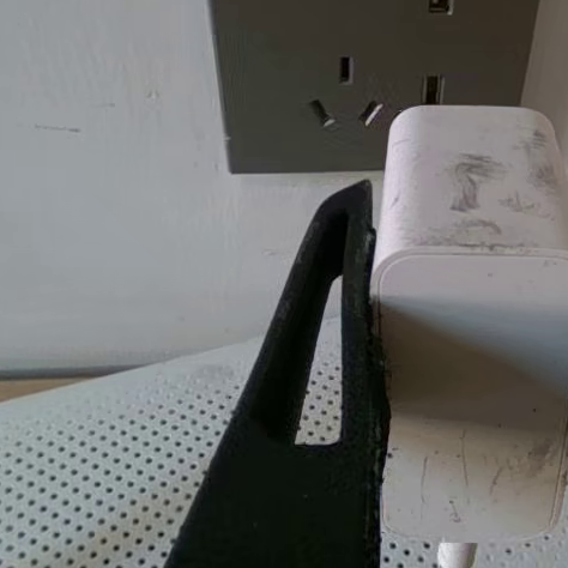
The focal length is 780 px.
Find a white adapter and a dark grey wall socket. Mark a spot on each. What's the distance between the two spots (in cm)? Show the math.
White adapter: pixel (484, 307), depth ~ 9.7 cm
Dark grey wall socket: pixel (374, 13), depth ~ 20.9 cm
Difference across the image ~ 7.2 cm
Depth difference = 20.9 - 9.7 = 11.2 cm
Total distance = sqrt(difference across the image**2 + depth difference**2) = sqrt(7.2**2 + 11.2**2) = 13.3 cm
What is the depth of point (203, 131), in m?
0.240
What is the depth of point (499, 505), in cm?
11.6
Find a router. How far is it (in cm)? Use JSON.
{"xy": [54, 512], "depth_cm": 24.8}
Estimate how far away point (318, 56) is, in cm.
21.7
